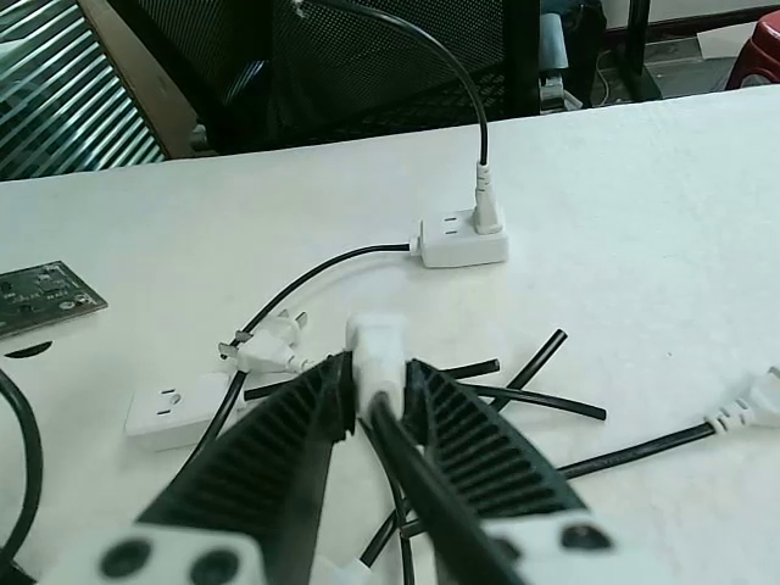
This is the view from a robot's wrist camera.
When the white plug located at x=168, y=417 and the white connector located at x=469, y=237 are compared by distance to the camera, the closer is the white plug.
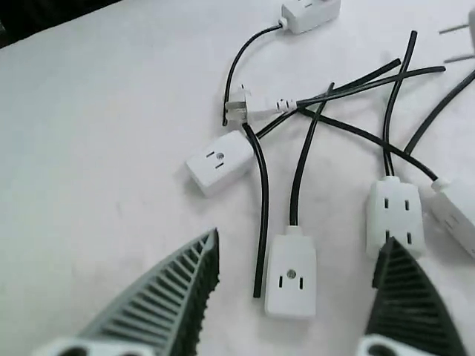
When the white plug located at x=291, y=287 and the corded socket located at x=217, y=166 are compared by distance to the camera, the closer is the white plug.
